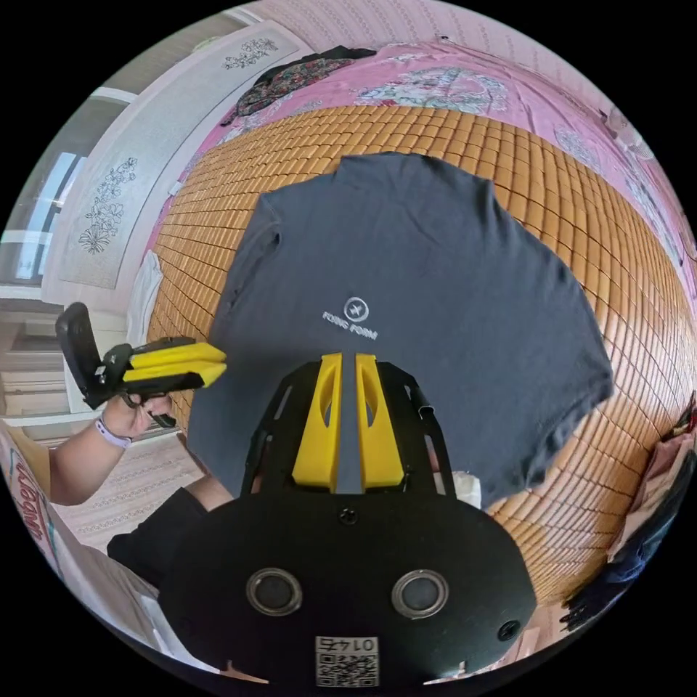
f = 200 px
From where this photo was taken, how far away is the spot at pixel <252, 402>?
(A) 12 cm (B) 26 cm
B
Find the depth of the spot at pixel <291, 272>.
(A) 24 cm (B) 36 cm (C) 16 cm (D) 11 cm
A
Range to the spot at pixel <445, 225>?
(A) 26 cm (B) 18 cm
B
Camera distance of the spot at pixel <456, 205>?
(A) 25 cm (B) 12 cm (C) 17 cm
C
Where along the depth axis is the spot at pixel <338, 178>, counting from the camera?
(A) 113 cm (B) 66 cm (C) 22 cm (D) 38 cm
C
